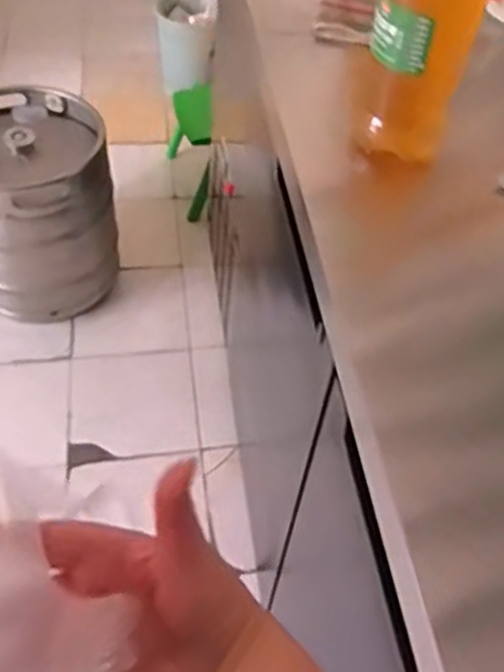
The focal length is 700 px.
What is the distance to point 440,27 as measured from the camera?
752 millimetres

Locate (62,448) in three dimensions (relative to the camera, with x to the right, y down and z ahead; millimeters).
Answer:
(-481, 281, 1866)

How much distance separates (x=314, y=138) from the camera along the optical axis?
133.4 centimetres

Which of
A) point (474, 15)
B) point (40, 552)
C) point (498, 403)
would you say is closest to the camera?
point (40, 552)

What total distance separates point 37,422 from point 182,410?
37.9cm

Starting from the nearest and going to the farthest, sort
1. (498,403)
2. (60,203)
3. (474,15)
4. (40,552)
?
(40,552) < (474,15) < (498,403) < (60,203)

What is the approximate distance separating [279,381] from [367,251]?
0.460 meters

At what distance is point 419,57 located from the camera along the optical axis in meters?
0.723

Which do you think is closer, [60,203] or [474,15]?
[474,15]

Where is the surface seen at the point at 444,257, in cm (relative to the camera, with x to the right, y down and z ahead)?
(38.3, -15.5, 136.9)

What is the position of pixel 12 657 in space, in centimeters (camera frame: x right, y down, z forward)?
(-11.1, 15.0, 35.4)

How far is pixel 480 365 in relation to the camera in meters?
1.302

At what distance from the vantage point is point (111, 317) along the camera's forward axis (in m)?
2.037

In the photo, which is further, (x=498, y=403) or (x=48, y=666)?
(x=498, y=403)

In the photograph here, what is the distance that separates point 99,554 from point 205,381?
1537 mm

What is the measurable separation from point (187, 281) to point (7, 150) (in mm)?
678

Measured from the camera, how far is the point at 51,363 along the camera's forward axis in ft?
6.448

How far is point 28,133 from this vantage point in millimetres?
1738

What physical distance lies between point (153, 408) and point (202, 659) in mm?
1544

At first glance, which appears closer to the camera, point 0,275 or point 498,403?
point 498,403

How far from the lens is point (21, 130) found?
1747mm

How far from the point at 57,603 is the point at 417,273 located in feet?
3.604

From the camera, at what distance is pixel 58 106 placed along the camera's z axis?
1.860m
